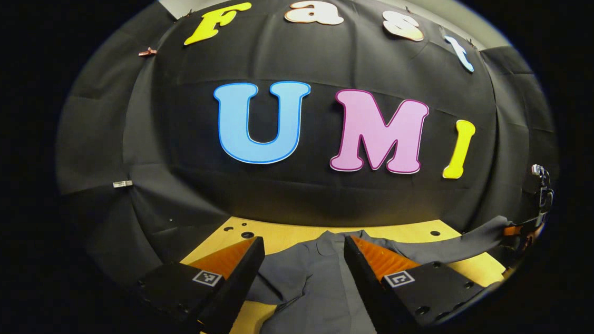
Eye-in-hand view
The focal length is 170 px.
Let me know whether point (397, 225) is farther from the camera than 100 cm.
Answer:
No.
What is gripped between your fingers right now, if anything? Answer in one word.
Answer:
Nothing
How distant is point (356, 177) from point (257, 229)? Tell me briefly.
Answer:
Best guess: 46.9 cm.
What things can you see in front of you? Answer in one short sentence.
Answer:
I can see a dark grey garment on a yellow table, colourful letters on a black backdrop, and my gripper's fingers.
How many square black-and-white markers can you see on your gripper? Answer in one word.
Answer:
Two
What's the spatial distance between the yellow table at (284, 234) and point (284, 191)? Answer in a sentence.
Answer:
My estimate is 21.1 cm.
